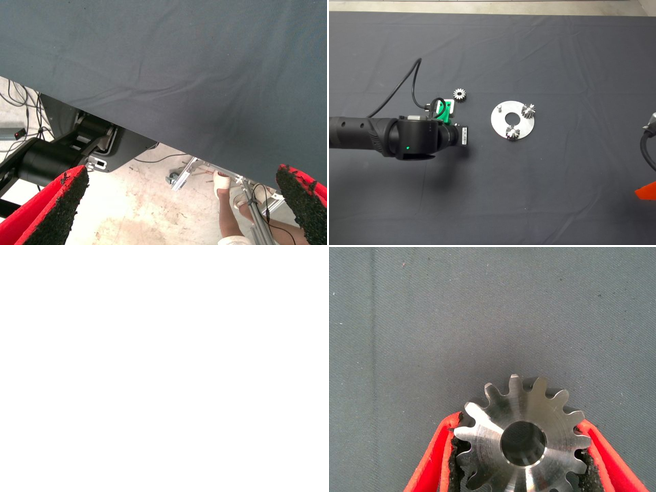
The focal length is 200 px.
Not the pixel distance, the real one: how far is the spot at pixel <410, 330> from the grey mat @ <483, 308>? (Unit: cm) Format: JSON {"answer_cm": 4.6}
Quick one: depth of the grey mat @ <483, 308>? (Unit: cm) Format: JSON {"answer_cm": 12.3}
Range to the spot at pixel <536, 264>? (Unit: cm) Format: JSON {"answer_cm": 12.6}
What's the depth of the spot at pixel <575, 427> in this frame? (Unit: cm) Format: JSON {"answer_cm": 7.5}
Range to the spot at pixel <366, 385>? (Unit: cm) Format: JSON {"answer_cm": 11.8}
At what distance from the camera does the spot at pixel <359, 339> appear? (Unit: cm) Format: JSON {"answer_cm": 11.7}
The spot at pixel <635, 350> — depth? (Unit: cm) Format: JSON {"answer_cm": 13.0}
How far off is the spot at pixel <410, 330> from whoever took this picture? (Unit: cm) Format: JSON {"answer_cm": 11.9}
